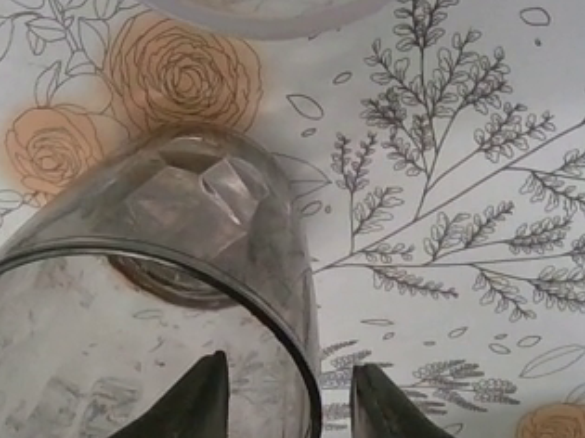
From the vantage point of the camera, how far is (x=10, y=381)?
0.484 feet

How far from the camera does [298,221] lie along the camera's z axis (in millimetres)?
188

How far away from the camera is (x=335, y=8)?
10.2 centimetres

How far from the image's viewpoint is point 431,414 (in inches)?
9.11

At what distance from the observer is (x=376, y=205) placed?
0.196 metres

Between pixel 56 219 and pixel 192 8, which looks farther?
pixel 56 219

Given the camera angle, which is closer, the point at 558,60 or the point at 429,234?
the point at 558,60

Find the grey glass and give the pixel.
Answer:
[136,342]

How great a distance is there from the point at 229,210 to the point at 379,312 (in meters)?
0.084

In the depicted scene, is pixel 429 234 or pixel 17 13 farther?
pixel 429 234

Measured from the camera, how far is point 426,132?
0.607ft

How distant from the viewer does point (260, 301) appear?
119 mm

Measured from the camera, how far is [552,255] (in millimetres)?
199

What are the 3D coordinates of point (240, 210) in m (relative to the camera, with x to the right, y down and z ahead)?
(-0.010, -0.001, 0.147)

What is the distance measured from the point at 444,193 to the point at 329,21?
9.8 centimetres

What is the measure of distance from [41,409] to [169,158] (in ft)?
0.200

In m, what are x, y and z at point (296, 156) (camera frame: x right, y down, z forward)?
(0.001, -0.016, 0.191)

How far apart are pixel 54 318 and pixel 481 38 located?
11.7 centimetres
